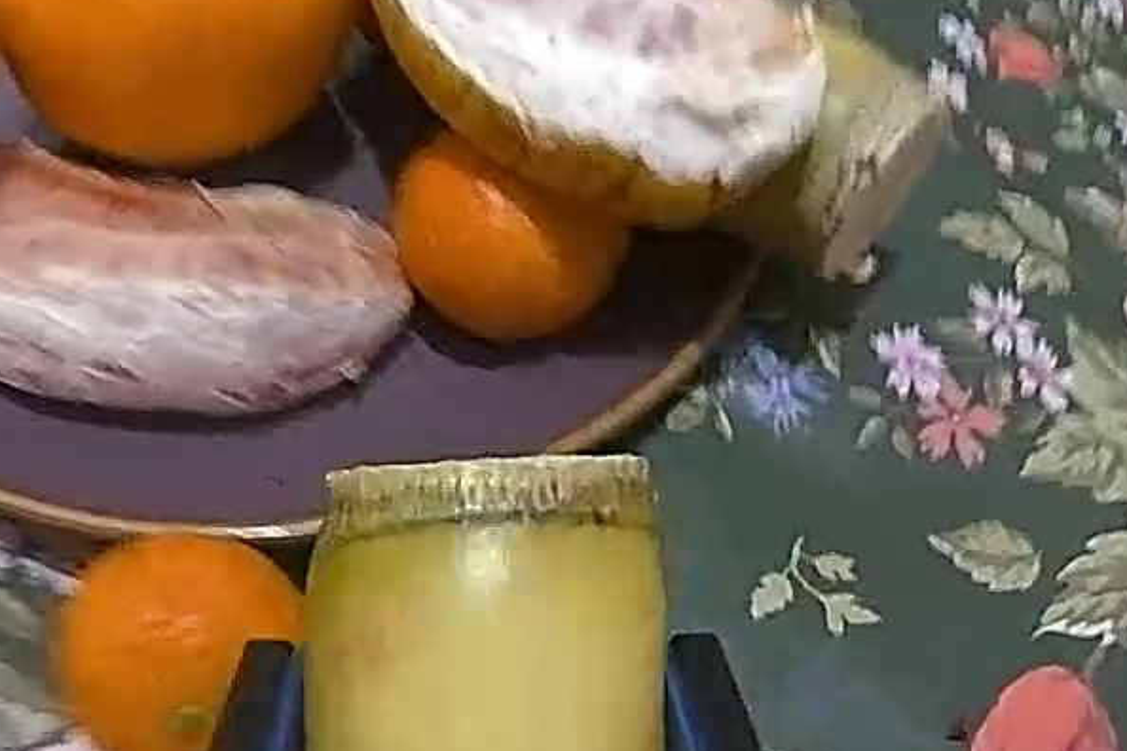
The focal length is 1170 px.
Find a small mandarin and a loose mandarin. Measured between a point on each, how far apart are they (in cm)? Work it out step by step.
Small mandarin: at (501, 245), depth ~ 16.9 cm
Loose mandarin: at (167, 645), depth ~ 13.2 cm
Offset in the image plane ~ 6.5 cm
Depth offset = 16.9 - 13.2 = 3.7 cm
Straight-line distance = sqrt(offset in the image plane**2 + depth offset**2) = sqrt(6.5**2 + 3.7**2) = 7.5 cm
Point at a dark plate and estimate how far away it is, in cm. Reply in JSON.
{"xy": [295, 446], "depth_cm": 17.3}
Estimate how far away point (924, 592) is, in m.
0.17
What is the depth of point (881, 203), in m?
0.17
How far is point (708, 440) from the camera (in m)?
0.18
